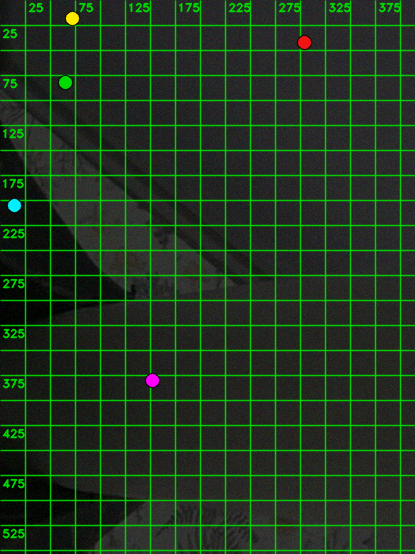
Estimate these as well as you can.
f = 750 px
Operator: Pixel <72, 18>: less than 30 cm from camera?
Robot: Nope
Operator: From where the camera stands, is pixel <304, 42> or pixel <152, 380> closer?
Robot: Pixel <152, 380>
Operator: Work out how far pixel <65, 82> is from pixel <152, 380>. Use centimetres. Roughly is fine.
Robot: Roughly 44 cm
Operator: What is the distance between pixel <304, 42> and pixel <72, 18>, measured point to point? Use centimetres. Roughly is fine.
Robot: Roughly 13 cm
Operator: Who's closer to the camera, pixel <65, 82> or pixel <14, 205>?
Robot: Pixel <14, 205>
